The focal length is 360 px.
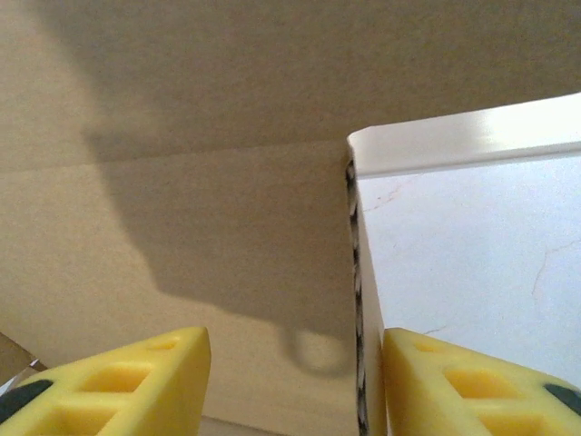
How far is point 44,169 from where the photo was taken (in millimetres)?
117

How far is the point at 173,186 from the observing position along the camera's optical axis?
4.04 inches

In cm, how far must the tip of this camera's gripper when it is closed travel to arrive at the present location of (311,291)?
2.0

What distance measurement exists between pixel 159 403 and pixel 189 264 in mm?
66

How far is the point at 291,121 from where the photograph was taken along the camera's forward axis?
0.246 feet

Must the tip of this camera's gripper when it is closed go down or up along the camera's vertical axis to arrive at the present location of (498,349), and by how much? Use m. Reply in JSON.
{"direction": "down", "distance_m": 0.058}

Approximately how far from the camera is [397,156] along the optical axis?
1.525 ft

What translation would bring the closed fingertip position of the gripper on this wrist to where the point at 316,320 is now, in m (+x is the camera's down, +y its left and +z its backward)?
(0.000, -0.008, -0.022)

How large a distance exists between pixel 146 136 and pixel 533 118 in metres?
0.438

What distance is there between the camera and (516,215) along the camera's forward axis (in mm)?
335

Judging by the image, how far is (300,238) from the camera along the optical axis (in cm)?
9.7

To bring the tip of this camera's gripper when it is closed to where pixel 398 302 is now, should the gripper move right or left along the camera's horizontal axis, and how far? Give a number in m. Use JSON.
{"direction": "right", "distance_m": 0.092}

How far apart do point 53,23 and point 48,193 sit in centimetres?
7.1

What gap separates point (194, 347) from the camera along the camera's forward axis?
8.2 centimetres

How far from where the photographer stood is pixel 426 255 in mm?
332

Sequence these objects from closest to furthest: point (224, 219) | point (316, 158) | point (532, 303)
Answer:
1. point (316, 158)
2. point (224, 219)
3. point (532, 303)

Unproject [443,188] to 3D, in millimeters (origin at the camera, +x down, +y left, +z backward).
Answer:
(-33, -173, -398)

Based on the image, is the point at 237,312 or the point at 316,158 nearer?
the point at 316,158

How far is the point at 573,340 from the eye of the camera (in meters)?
0.236

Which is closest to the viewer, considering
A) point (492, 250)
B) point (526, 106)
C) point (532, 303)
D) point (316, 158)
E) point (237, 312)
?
point (316, 158)

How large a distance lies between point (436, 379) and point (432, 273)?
268 mm

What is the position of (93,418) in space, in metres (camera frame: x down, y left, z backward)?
(0.033, 0.032, -0.059)

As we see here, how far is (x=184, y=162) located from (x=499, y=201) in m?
0.355

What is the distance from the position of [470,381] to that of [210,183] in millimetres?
76

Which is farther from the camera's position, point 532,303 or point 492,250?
point 492,250

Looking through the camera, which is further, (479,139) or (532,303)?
(479,139)

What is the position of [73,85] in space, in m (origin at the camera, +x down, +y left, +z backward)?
(-0.033, 0.053, -0.087)
